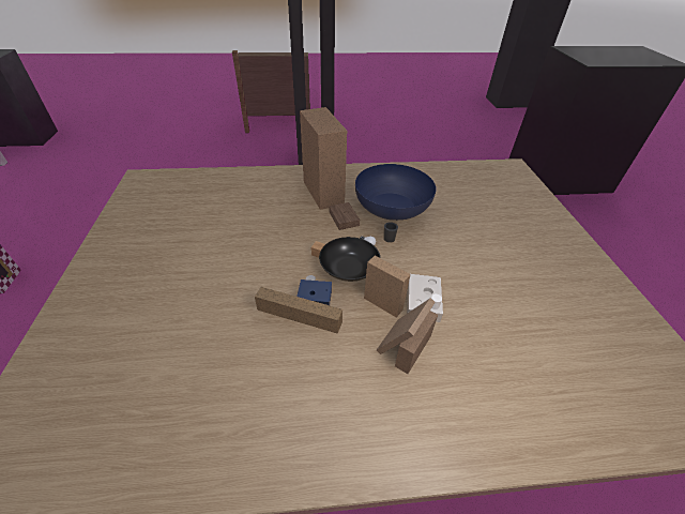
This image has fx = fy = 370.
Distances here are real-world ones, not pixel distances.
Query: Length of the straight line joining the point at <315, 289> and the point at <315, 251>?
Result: roughly 5.7 in
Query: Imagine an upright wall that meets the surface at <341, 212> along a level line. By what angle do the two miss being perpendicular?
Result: roughly 1°
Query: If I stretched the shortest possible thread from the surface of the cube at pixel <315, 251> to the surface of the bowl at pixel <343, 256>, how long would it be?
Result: roughly 0.4 in
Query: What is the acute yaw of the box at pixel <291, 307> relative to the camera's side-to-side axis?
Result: roughly 18°
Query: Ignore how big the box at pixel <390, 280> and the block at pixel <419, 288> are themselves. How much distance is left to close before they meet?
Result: roughly 0.4 in
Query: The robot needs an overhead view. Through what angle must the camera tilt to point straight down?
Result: roughly 46°
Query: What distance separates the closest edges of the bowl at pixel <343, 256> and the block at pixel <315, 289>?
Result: roughly 0.5 in
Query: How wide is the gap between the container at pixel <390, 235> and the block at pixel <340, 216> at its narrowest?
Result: roughly 3.2 in
